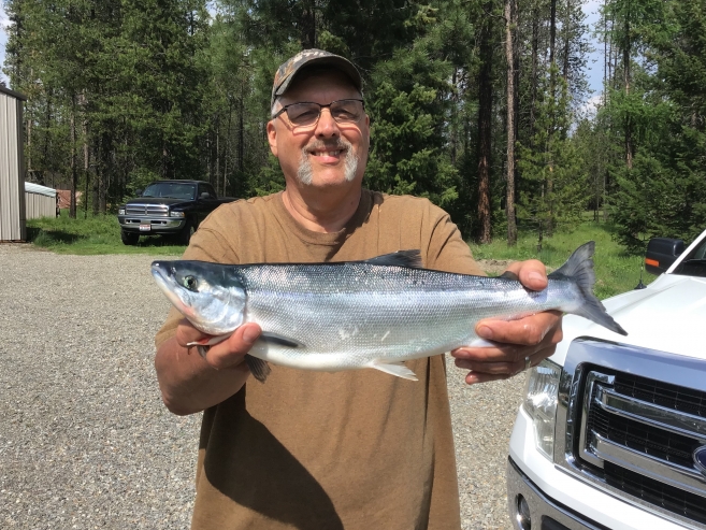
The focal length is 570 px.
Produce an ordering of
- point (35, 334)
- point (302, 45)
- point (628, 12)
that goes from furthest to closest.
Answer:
point (628, 12)
point (302, 45)
point (35, 334)

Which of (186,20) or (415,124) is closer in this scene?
(415,124)

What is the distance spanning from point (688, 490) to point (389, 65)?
20.1 metres

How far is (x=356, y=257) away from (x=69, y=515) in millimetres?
3331

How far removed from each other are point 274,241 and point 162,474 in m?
3.33

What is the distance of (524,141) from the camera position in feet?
134

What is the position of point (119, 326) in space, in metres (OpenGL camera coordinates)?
(-4.01, -1.05, -9.84)

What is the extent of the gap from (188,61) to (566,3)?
1228 inches

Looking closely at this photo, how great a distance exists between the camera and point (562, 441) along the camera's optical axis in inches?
115

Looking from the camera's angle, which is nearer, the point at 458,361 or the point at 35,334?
the point at 458,361

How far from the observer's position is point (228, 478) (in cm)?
221

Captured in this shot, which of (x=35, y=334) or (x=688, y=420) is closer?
(x=688, y=420)

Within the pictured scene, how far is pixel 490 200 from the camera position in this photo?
96.5ft

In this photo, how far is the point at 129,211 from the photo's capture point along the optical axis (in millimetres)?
20751

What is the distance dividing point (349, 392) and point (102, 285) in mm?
12824

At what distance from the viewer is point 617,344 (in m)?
2.80

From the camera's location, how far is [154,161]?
3634cm

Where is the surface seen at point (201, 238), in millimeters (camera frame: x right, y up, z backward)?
(-626, 111, -2357)

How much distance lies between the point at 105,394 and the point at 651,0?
3844cm

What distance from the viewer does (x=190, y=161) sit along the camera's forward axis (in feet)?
124

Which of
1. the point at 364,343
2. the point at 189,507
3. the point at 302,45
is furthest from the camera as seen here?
the point at 302,45

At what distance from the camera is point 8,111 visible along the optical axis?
70.1ft

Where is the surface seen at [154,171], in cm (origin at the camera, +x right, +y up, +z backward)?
(-1243, 585, -3562)
